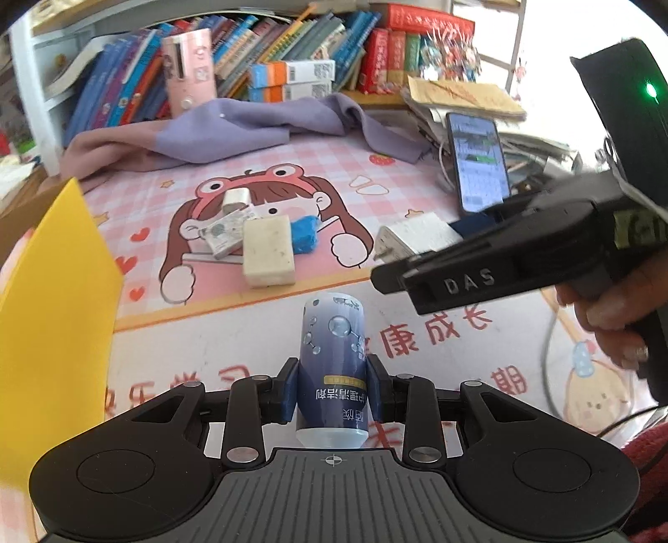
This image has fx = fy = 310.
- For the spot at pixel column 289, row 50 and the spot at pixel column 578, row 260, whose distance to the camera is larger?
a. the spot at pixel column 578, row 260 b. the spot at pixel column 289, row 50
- b.
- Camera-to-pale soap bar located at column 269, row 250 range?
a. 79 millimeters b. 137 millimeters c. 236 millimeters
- c.
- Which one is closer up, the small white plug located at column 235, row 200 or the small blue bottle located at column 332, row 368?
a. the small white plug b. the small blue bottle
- b.
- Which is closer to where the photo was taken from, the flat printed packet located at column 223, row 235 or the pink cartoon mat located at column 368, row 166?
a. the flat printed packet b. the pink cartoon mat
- a.
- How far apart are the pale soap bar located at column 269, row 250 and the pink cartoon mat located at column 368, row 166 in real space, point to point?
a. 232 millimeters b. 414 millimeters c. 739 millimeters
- a.
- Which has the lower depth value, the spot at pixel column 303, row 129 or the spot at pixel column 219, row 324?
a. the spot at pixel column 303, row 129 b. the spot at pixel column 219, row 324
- b.
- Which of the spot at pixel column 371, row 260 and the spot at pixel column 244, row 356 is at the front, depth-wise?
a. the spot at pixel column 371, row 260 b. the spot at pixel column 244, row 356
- b.
